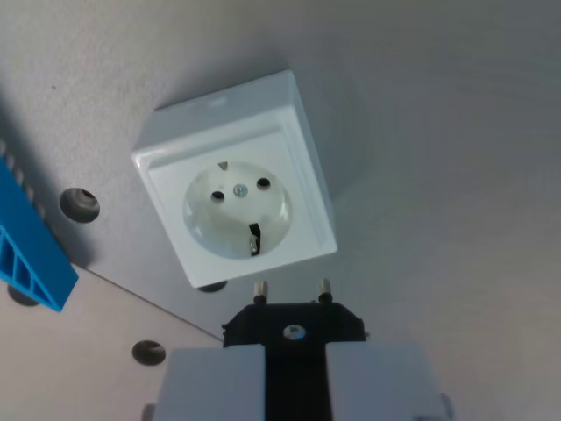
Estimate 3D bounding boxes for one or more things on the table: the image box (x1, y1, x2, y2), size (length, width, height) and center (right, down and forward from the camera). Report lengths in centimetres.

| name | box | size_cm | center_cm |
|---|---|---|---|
| white power socket | [132, 71, 337, 288] | [6.0, 6.0, 5.1] | [-1.4, -1.5, 21.4] |

